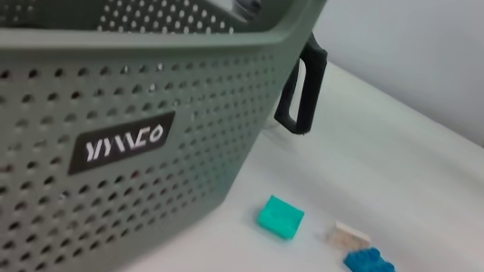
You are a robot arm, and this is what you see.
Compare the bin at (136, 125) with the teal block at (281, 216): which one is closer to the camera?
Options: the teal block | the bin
the bin
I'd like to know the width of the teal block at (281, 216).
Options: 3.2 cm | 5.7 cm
3.2 cm
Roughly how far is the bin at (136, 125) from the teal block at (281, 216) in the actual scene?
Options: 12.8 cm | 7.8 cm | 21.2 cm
21.2 cm
